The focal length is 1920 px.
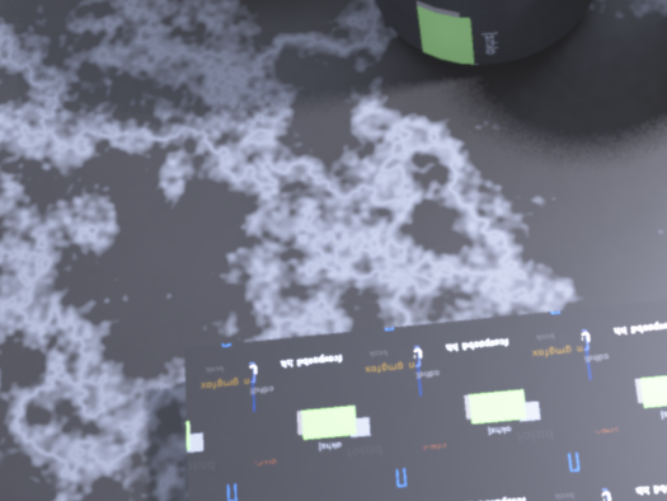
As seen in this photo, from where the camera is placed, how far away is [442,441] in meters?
0.615

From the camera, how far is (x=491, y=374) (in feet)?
2.047

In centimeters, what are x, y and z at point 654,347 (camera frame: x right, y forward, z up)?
(10.4, 62.2, -3.1)

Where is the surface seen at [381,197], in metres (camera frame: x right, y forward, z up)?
(0.017, 0.679, 0.019)

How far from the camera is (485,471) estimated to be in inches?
24.00

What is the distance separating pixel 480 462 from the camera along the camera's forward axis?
611mm

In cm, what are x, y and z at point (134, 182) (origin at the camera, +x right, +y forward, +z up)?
(-7.2, 69.3, 2.5)

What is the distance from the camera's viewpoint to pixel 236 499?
2.016 feet

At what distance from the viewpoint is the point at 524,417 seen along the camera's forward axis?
616 mm

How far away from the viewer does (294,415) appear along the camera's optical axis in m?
0.625

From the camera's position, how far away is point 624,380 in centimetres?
61.8

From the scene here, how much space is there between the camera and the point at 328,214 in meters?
0.679
